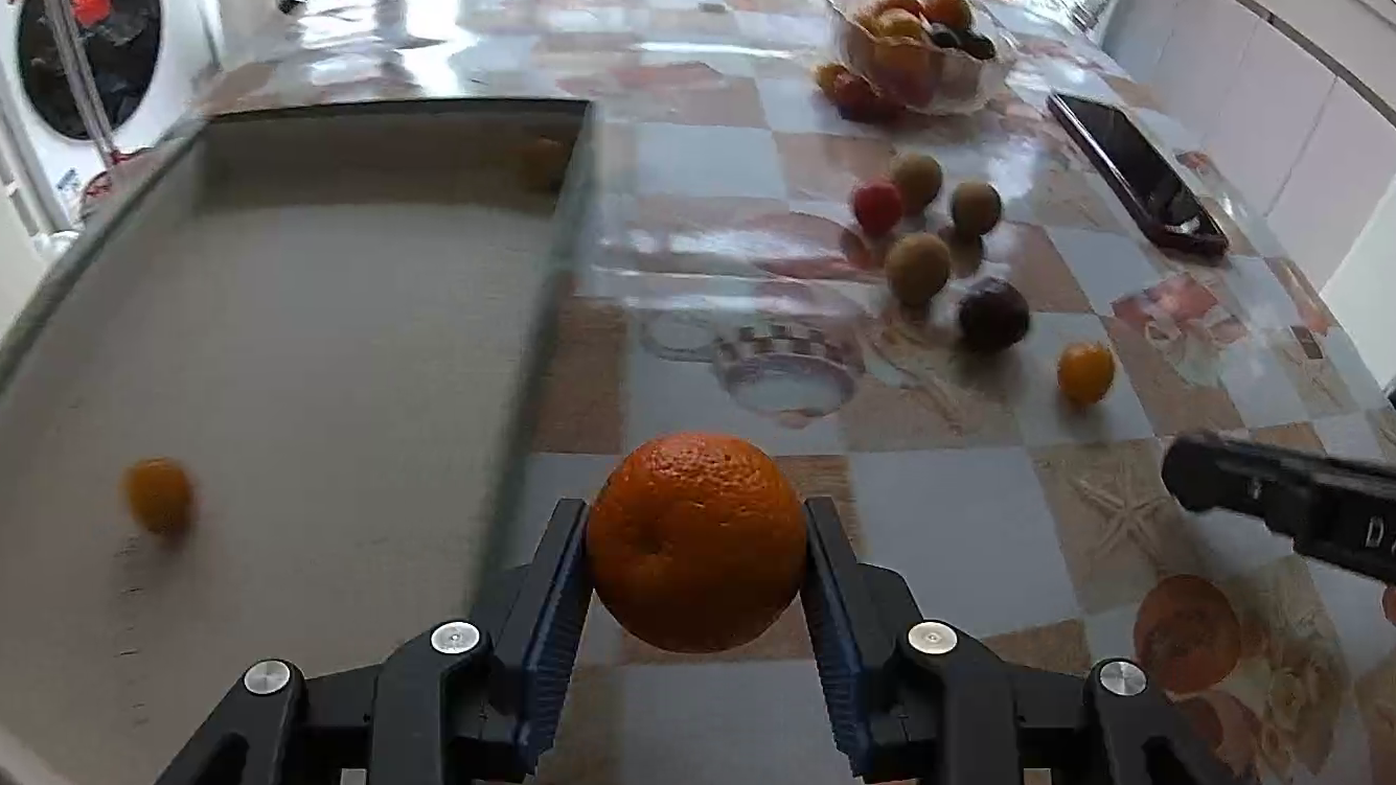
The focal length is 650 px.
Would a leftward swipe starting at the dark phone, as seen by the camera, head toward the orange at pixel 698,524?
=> yes
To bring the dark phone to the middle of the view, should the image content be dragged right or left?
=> left
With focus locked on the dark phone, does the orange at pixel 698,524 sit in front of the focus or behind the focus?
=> in front of the focus
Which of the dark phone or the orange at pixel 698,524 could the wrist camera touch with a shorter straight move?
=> the orange
